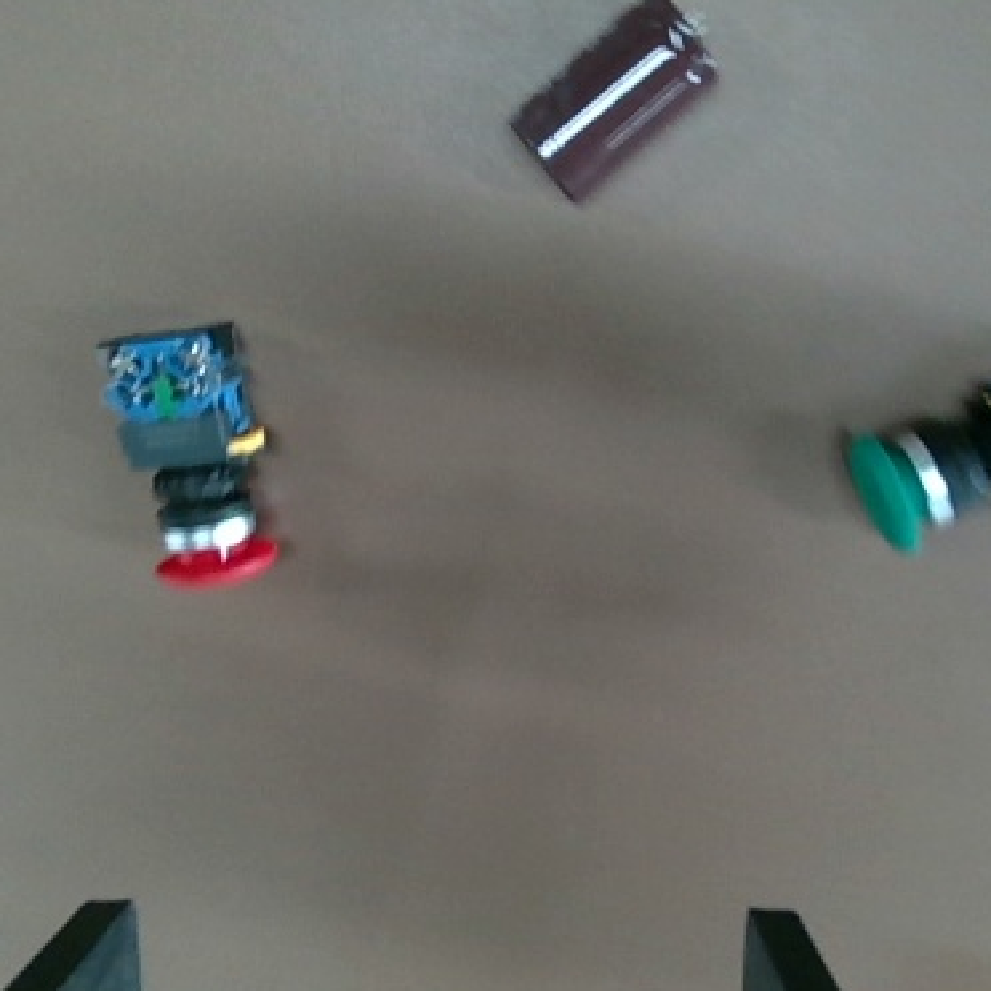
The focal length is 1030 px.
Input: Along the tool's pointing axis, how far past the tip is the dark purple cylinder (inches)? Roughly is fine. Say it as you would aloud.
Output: Five inches
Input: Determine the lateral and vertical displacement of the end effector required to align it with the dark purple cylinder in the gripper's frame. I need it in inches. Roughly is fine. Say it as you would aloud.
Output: Two inches right and seven inches up
